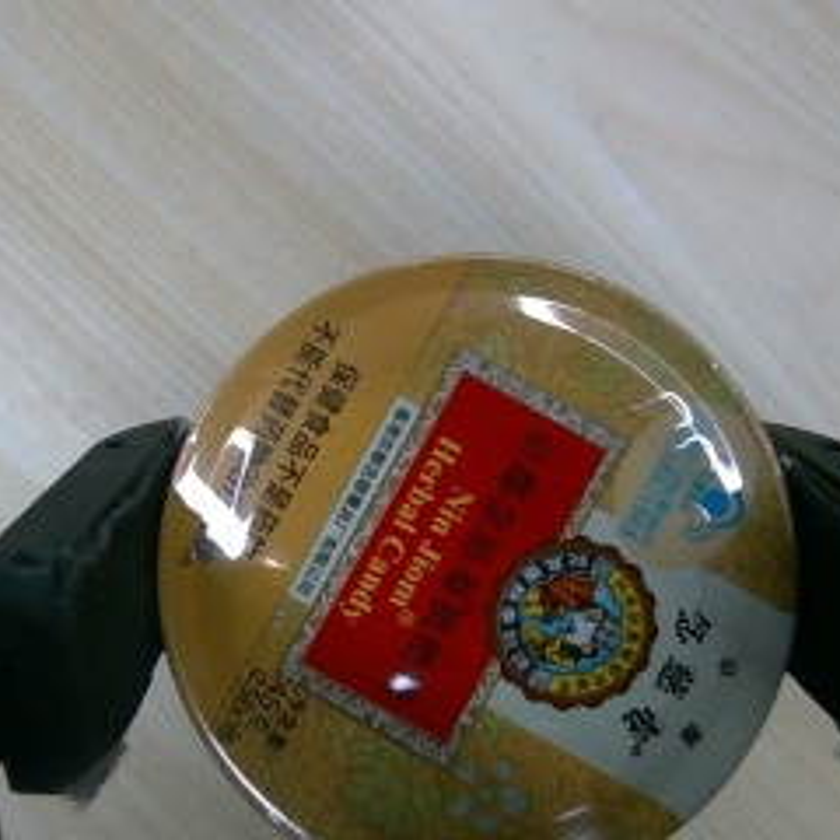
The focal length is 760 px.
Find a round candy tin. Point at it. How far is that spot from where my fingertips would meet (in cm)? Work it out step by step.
Where the fingertips would meet: at (457, 463), depth ≈ 11.2 cm
Round candy tin: at (477, 568), depth ≈ 7.2 cm
Forward = object depth − fingertip depth = 7.2 − 11.2 = -4.0 cm
Right of the fingertips ≈ -0.1 cm
Down from the fingertips ≈ 0.8 cm
Straight-line distance = √(forward² + right² + down²) = √((-4.0)² + (-0.1)² + 0.8²) = 4.1 cm
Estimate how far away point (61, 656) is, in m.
0.062
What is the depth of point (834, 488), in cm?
7.6
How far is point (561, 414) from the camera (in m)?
0.073
